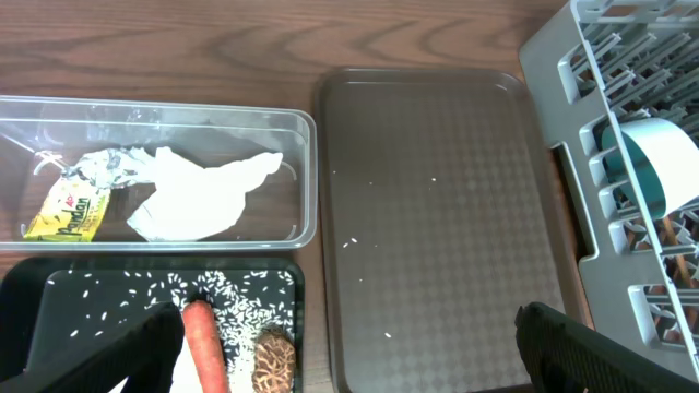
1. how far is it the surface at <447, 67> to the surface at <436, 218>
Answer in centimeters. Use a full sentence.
The direct distance between the surface at <447, 67> and the surface at <436, 218> works out to 22.1 cm.
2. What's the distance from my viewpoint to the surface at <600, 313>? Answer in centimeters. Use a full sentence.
From the lens, the surface at <600, 313> is about 41.9 cm away.
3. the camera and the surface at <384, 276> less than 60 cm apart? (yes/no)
yes
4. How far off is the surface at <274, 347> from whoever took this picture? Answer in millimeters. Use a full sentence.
In this image, the depth of the surface at <274, 347> is roughly 345 mm.
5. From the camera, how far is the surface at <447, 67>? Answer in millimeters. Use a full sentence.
The surface at <447, 67> lies at roughly 497 mm from the camera.
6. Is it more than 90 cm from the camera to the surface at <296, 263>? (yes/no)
no
